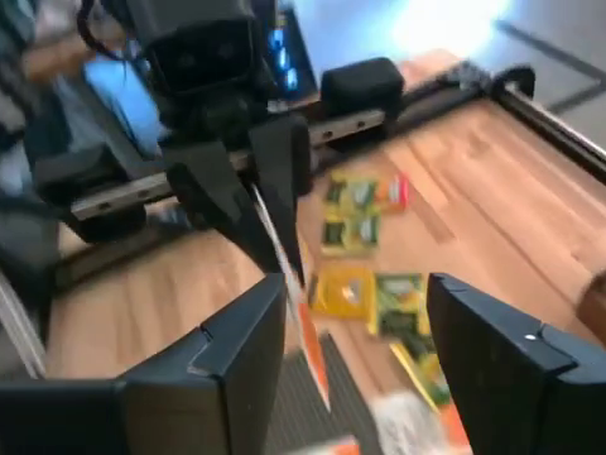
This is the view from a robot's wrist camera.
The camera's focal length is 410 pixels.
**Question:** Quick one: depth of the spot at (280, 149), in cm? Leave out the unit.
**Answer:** 19.7

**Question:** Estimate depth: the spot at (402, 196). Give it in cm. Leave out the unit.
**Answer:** 54.3

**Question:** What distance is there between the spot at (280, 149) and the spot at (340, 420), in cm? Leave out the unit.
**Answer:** 30.3

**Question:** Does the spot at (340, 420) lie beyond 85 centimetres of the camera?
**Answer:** No.

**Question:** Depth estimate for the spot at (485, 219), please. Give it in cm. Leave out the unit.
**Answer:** 48.7

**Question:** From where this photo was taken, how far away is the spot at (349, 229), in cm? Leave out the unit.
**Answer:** 53.6

